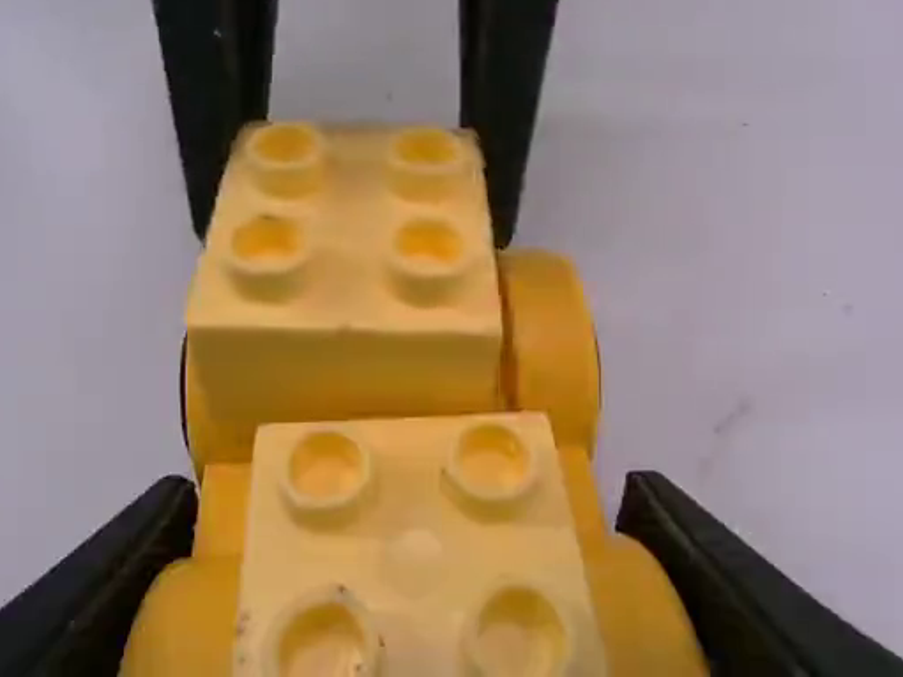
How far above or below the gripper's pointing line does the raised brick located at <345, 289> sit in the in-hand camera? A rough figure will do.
4 cm up
